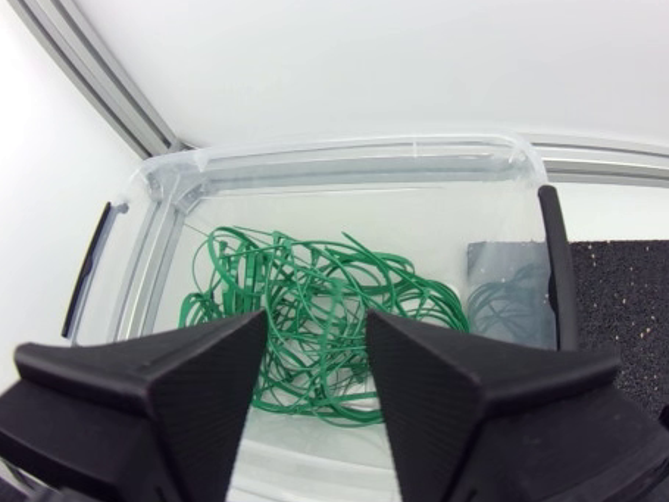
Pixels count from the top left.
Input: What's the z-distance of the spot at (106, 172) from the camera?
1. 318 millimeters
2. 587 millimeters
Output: 1.
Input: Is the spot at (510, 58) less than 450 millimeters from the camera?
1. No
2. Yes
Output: 2.
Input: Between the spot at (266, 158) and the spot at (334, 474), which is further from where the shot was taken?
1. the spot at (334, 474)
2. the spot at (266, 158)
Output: 2.
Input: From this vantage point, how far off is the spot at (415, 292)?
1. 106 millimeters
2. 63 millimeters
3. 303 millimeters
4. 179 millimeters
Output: 3.
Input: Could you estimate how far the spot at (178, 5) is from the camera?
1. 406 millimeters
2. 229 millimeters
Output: 2.
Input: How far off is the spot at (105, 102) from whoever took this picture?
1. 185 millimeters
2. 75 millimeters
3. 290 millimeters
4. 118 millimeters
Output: 3.
